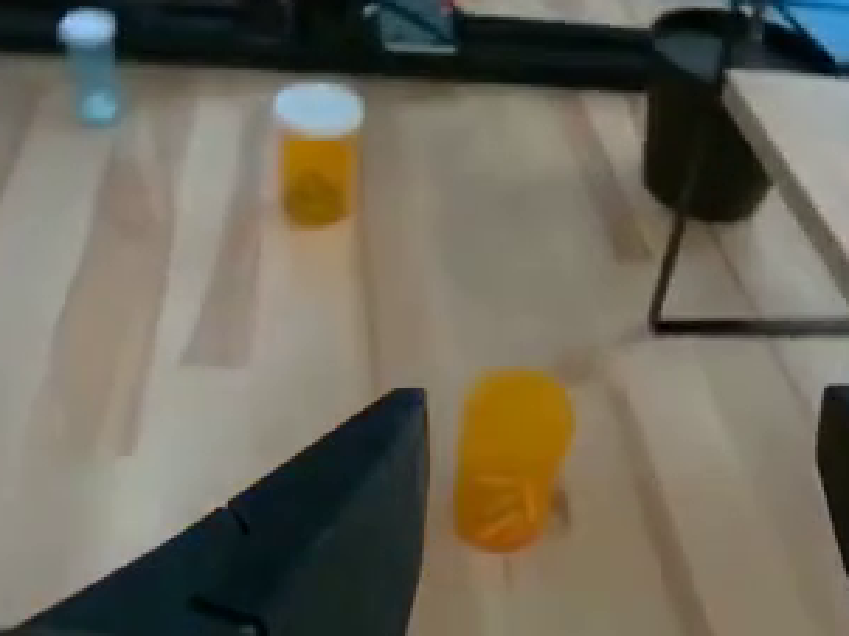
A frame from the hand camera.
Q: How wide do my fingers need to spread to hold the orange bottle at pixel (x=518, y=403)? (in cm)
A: My estimate is 3.8 cm.
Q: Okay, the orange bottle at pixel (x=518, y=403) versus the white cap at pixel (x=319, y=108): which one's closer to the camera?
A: The nearer one is the orange bottle.
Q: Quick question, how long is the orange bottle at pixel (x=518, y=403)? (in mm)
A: close to 74 mm
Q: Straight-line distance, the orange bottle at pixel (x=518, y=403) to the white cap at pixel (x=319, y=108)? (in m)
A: Around 0.222 m.
